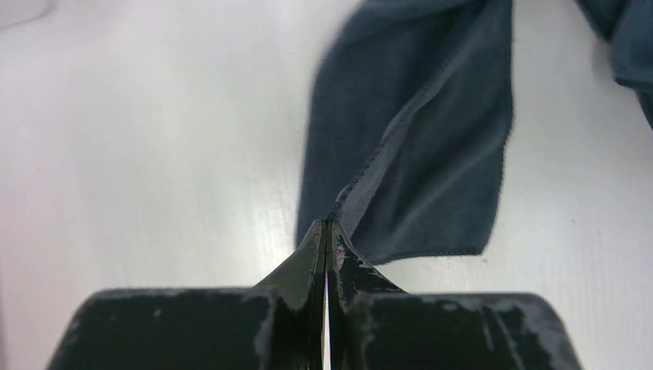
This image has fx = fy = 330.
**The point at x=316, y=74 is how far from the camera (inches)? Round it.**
About 10 in

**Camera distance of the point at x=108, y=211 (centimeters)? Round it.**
About 26 cm

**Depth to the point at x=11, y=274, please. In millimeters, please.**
About 272 mm

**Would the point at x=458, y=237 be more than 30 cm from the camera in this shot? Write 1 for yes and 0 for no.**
0

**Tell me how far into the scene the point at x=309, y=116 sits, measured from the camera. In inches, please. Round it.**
About 10 in

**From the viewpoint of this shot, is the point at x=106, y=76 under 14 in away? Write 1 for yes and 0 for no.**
1

